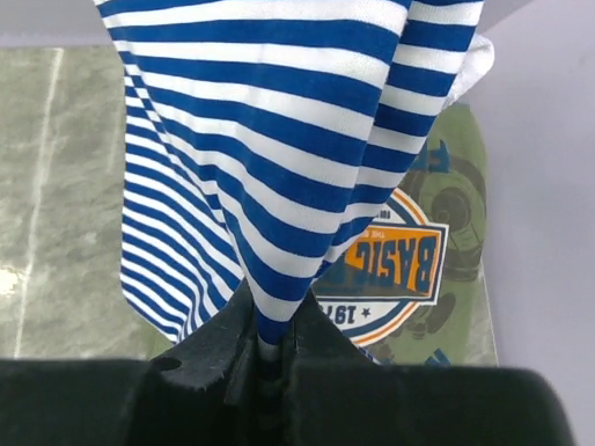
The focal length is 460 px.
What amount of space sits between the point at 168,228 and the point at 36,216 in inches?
6.46

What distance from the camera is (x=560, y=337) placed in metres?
0.383

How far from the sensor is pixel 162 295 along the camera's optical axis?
0.647 feet

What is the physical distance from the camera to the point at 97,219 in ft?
1.013

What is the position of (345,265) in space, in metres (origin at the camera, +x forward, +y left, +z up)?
(0.322, -0.034, -0.030)

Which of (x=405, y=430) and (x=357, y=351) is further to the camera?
(x=357, y=351)

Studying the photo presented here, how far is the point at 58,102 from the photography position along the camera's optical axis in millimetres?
303

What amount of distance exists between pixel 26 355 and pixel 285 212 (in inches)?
10.53

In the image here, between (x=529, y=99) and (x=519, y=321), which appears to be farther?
(x=519, y=321)

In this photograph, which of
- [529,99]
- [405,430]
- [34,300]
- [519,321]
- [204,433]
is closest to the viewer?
[405,430]

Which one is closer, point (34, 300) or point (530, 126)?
point (34, 300)

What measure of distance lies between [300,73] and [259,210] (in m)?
0.033

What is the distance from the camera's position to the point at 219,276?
0.539 ft

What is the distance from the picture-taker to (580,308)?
0.364 metres

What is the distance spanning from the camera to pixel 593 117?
33.4cm

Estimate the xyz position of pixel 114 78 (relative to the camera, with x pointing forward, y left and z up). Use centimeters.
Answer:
(31.6, 12.9, 10.1)

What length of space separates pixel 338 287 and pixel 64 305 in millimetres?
185

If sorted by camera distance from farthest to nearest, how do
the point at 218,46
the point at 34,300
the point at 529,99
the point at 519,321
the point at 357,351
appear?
the point at 519,321, the point at 529,99, the point at 34,300, the point at 218,46, the point at 357,351

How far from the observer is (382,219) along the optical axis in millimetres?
330

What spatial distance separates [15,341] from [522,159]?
0.415 meters

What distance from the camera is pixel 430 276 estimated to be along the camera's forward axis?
0.350 metres

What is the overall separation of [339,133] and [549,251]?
1.155 ft

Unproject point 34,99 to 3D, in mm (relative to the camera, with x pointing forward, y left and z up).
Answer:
(298, 175, 82)
